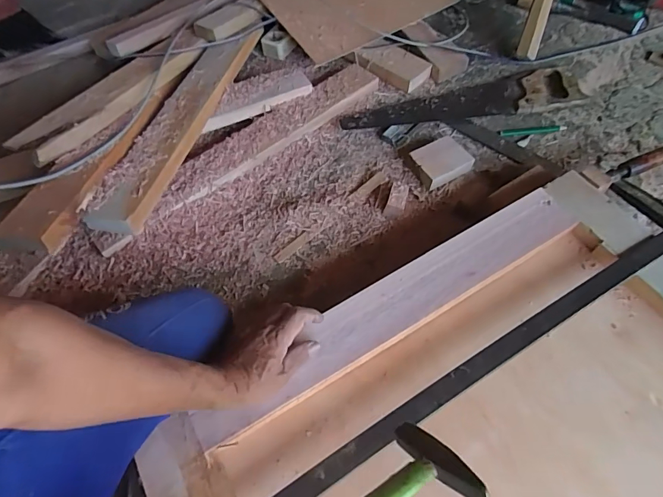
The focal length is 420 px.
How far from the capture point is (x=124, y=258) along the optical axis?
2.316ft

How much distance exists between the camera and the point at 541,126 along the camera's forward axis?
86.2 centimetres

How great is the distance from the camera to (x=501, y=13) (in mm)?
1095

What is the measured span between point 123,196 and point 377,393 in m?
0.467

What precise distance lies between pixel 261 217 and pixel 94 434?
453mm

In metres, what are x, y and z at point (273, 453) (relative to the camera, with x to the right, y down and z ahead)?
(-0.069, 0.242, 0.502)

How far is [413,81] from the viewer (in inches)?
36.61

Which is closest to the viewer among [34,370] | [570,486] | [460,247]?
[34,370]

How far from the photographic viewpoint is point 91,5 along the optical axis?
1.183 meters

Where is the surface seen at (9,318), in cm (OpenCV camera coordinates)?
(-21.9, 4.8, 28.9)

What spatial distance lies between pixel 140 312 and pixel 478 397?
0.418 m

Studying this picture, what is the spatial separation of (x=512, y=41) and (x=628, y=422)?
0.880 metres

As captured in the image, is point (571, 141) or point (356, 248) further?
point (571, 141)

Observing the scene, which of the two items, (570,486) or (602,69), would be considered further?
(602,69)

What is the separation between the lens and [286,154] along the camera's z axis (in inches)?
32.69

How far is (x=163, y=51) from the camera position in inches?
34.14

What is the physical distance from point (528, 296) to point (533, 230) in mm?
97

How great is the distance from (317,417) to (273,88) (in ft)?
2.106

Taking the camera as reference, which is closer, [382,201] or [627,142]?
[382,201]

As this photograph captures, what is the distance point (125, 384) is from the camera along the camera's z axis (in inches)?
14.01

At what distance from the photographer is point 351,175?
798 mm

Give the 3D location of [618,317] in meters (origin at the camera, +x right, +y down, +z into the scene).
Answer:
(0.388, 0.094, 0.576)

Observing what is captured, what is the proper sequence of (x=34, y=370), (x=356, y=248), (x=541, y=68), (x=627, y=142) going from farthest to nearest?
(x=541, y=68) > (x=627, y=142) > (x=356, y=248) > (x=34, y=370)
